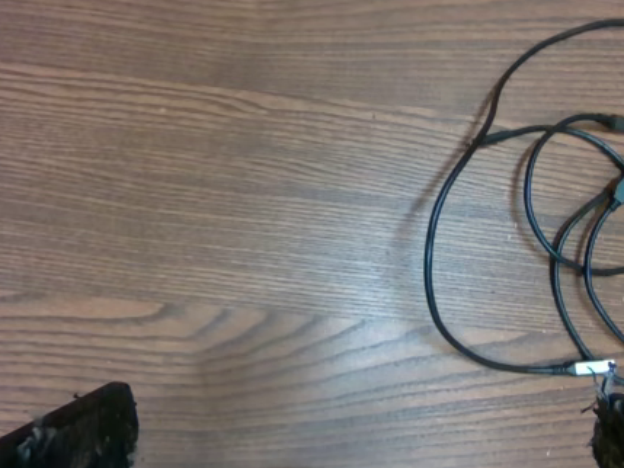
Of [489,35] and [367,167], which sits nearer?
[367,167]

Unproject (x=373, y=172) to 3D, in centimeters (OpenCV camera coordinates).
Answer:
(4.6, -4.5, 34.8)

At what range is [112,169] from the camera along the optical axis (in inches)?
13.83

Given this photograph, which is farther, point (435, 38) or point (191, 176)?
point (435, 38)

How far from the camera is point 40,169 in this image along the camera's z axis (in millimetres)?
352

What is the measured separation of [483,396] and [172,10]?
366 millimetres

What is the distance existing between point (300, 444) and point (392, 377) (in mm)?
74

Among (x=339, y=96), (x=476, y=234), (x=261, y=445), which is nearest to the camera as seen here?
(x=261, y=445)

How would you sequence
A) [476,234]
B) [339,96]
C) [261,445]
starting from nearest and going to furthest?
[261,445], [476,234], [339,96]

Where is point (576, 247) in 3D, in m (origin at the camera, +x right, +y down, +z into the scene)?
(0.199, 0.010, 0.333)

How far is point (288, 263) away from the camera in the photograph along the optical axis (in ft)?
1.096

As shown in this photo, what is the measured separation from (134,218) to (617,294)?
353 millimetres

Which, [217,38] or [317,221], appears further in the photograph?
[217,38]

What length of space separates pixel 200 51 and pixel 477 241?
252mm

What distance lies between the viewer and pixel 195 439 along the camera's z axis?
31.0cm

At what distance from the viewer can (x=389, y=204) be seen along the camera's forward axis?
342 millimetres

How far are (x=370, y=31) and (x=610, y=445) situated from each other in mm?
354

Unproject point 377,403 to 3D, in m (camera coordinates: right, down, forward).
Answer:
(0.044, 0.114, 0.312)

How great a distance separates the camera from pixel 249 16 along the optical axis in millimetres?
378

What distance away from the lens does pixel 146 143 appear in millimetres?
355

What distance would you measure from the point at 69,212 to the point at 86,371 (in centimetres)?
10.7

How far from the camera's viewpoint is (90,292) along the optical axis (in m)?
0.332

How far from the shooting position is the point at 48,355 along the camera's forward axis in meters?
0.324
